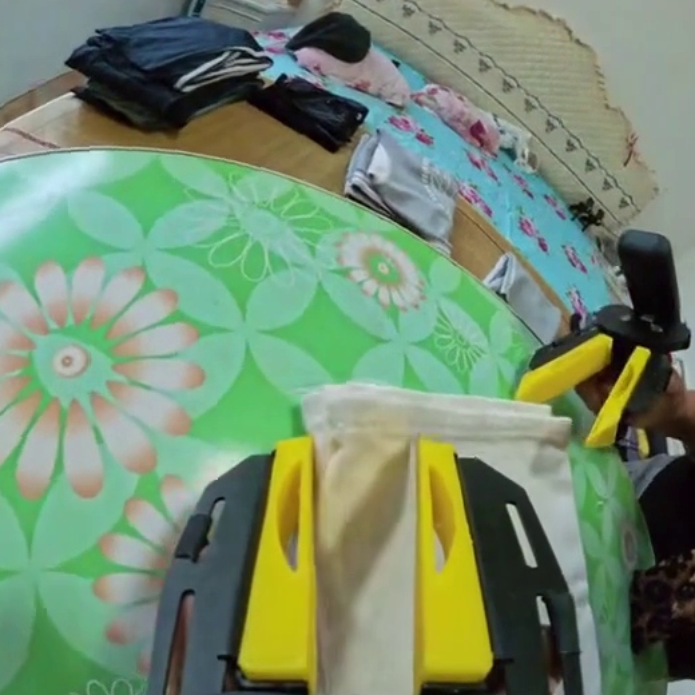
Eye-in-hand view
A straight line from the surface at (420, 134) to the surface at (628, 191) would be 8.0 ft long.
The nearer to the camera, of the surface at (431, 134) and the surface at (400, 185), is the surface at (400, 185).
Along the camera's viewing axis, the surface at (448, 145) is 5.7 ft out.
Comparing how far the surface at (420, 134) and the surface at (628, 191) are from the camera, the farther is the surface at (628, 191).
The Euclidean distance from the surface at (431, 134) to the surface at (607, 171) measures 7.0 ft.
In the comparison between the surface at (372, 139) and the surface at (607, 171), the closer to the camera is the surface at (372, 139).
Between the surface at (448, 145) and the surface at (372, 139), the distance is 2.7 ft.
